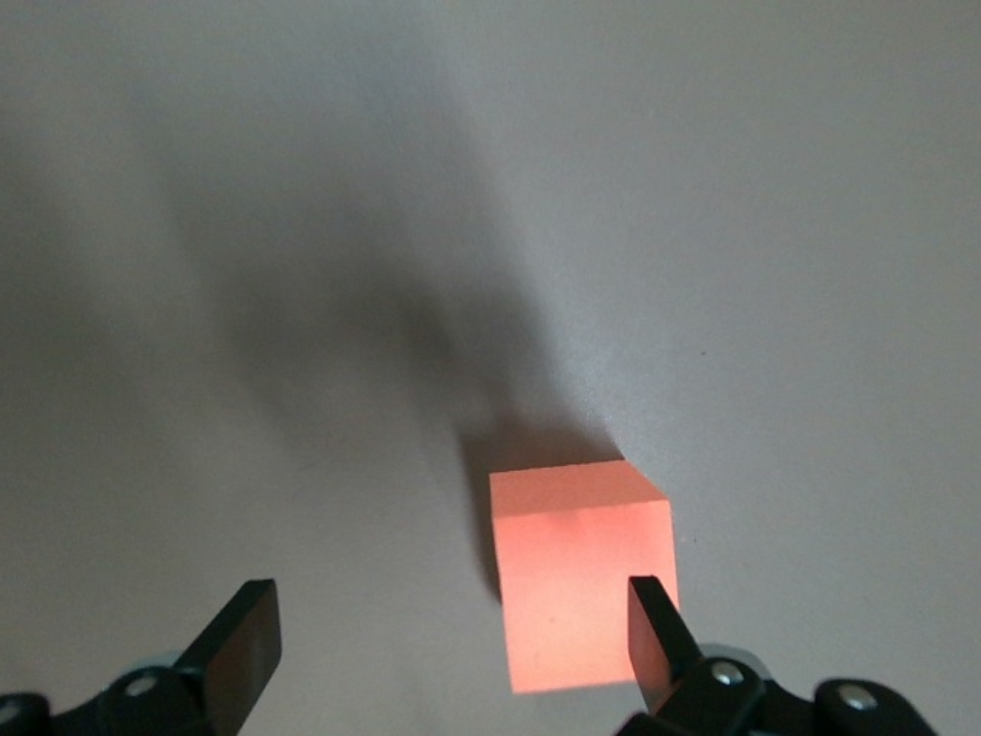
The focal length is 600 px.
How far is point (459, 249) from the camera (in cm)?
24.1
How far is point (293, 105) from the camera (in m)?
0.235
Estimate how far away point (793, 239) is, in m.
0.244
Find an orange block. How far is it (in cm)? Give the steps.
Position in the image: (577, 528)
Opposite edges: (576, 466), (598, 684)
Size in the image = √((598 - 576)² + (684 - 466)²) = 219 px
Physical size ≈ 7.8 cm
Depth = focal length · physical size / size in the image = 600 · 7.8 / 219 = 21.4 cm
